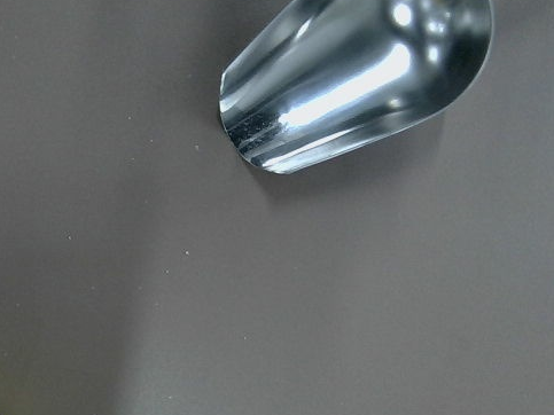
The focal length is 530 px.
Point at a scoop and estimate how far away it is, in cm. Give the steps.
Pixel: (373, 51)
Edge pixels: (220, 102), (489, 0)
Span in the image = sqrt((489 - 220)**2 + (102 - 0)**2) = 288 px
True span ~ 14.8 cm
Depth = focal length * true span / span in the image = 530 * 14.8 / 288 = 27.2 cm
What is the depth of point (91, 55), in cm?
31.7
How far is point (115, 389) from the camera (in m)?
0.320
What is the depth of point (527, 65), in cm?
31.7
